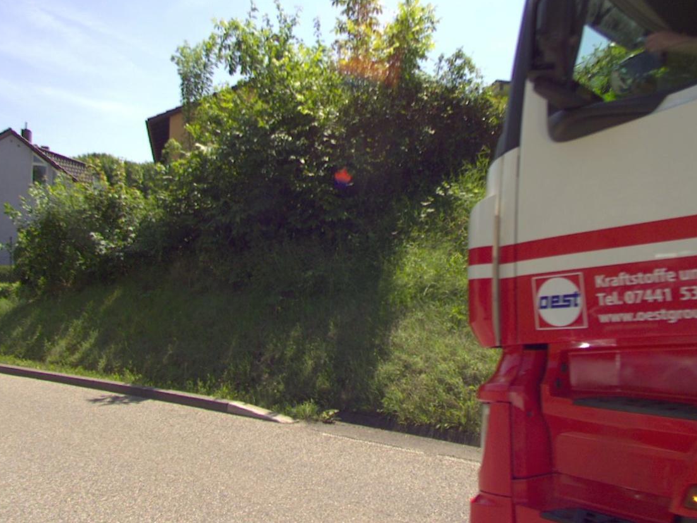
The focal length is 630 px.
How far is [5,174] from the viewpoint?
1620 inches

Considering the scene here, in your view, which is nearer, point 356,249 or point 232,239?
point 356,249

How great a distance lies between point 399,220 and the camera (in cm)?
1039

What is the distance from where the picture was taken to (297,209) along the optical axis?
11264mm

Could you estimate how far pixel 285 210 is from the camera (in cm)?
1162

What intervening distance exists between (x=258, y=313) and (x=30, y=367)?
4.01m

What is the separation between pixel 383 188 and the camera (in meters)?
11.8

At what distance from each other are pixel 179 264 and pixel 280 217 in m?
2.42

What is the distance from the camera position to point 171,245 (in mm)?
13528

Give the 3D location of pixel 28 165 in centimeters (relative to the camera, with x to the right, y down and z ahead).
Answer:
(-2160, -629, 4157)

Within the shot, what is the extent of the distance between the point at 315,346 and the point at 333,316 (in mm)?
621

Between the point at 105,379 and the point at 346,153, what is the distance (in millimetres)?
5543

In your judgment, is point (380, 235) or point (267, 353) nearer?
point (267, 353)

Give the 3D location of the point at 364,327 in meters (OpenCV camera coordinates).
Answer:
(0.21, 0.89, 8.63)

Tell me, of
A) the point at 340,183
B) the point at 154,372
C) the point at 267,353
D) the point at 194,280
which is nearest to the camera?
the point at 267,353

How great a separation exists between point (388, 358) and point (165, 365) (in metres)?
4.14

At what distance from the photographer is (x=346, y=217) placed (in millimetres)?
11384

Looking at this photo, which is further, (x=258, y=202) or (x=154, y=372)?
(x=258, y=202)

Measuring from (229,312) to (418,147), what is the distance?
14.4 feet

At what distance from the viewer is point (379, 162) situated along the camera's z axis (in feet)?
37.2

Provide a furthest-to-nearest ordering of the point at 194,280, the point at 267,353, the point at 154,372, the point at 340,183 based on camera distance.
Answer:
the point at 194,280 → the point at 340,183 → the point at 154,372 → the point at 267,353

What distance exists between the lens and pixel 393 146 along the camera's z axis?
11.3 meters

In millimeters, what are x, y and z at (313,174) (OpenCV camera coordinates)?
(-612, -1441, 10869)
